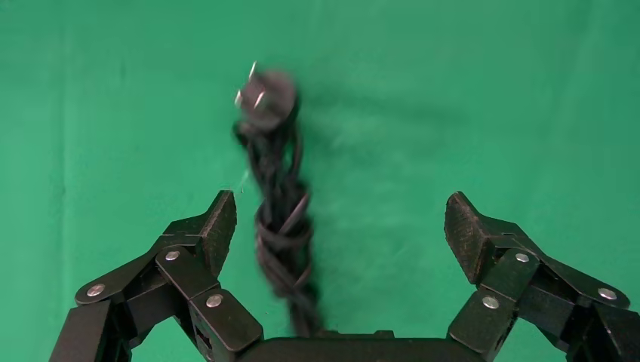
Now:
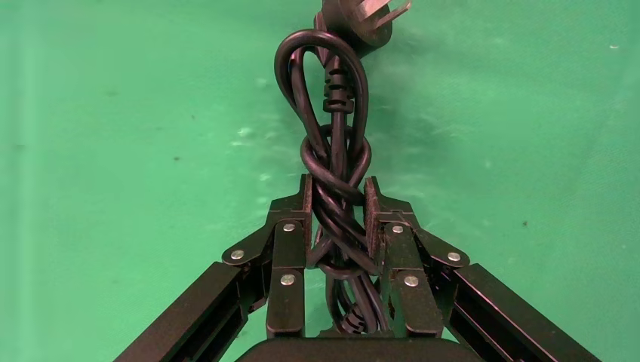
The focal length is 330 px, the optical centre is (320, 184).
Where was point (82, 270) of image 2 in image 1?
hidden
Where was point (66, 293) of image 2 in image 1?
hidden
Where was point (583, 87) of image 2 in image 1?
[518, 131]
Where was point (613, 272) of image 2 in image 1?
hidden
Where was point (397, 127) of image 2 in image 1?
[364, 167]
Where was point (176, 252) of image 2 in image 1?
hidden
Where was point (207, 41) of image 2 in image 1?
[201, 100]
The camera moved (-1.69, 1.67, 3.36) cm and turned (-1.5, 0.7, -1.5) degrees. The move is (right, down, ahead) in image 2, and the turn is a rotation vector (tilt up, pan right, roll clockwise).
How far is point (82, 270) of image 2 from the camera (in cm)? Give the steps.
Match in image 1: hidden, so can't triangulate
Estimated depth ~ 22.8 cm
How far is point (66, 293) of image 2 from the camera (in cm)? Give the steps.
Match in image 1: hidden, so can't triangulate
Estimated depth ~ 23.4 cm
